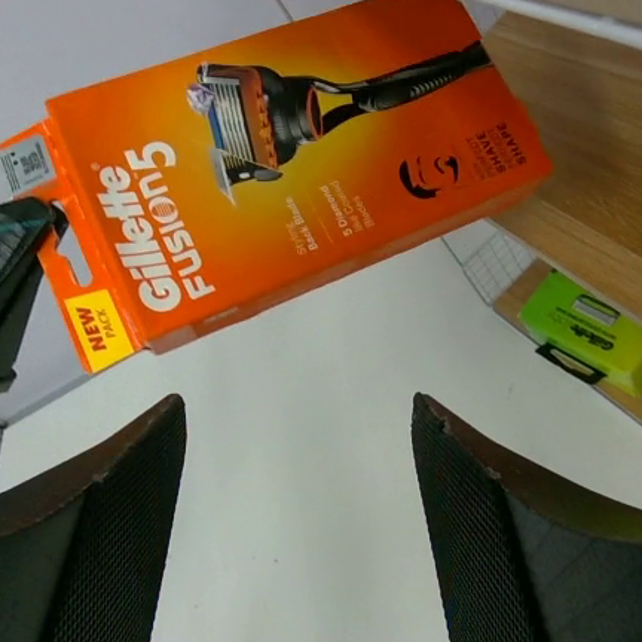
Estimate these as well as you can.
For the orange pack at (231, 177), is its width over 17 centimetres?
No.
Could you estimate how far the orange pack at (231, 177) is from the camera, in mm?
213 millimetres.
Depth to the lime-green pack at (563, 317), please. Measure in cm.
44.8 centimetres.
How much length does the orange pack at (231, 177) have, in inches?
7.6 inches.
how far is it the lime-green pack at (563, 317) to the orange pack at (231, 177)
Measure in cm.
33.2 centimetres.
